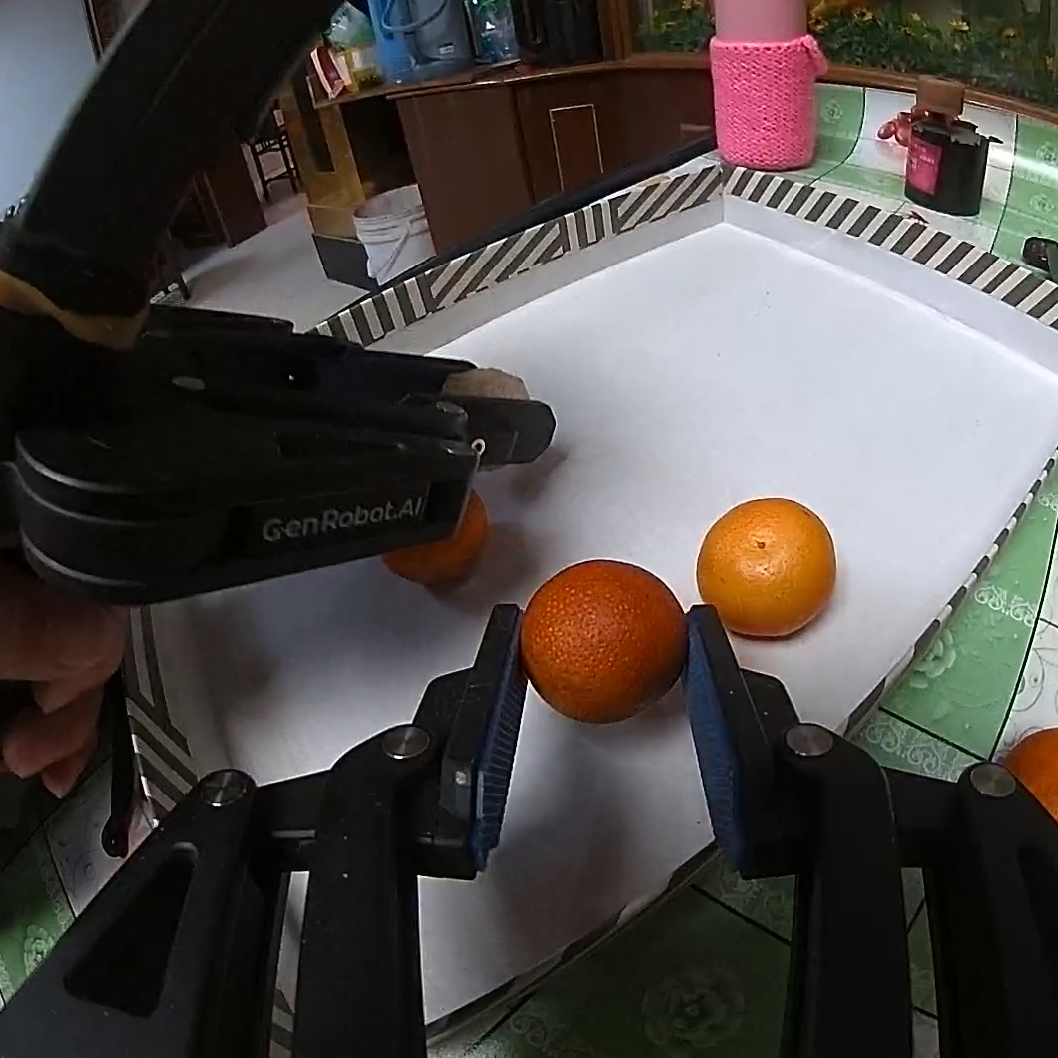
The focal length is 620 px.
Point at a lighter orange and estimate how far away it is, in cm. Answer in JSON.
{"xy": [766, 567], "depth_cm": 12.9}
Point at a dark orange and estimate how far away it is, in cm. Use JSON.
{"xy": [604, 640], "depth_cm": 10.5}
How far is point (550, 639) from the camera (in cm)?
10.7
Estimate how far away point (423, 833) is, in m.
0.06
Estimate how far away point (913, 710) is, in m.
0.12
